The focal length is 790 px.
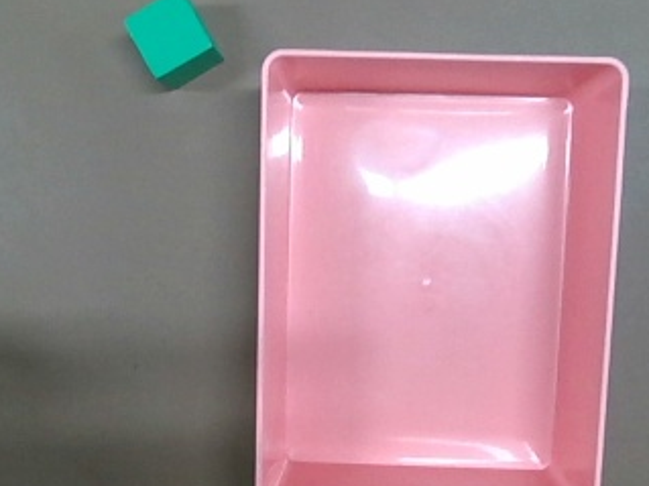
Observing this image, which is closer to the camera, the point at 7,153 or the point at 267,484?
the point at 267,484

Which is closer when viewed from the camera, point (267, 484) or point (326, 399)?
point (267, 484)

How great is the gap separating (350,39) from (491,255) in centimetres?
20.1

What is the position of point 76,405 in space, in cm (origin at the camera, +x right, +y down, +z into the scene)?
(-20.7, 13.6, 65.0)

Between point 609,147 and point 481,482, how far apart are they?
0.271 metres

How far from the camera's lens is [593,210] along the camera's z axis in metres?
0.563

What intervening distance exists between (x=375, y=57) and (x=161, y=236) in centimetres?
23.0

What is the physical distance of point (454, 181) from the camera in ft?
2.053

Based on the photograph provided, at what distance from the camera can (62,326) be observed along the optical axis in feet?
2.128

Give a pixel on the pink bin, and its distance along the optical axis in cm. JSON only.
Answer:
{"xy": [271, 277], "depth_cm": 57.6}

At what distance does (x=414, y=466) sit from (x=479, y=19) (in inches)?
14.12

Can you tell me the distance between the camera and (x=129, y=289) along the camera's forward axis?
644 mm

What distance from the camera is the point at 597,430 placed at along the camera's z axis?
0.534 metres

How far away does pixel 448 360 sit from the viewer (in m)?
0.630

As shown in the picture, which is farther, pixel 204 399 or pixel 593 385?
pixel 204 399

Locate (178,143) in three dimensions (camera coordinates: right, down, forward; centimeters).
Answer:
(-11.6, -7.8, 63.9)

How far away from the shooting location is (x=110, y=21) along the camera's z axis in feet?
2.095

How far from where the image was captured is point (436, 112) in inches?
24.60
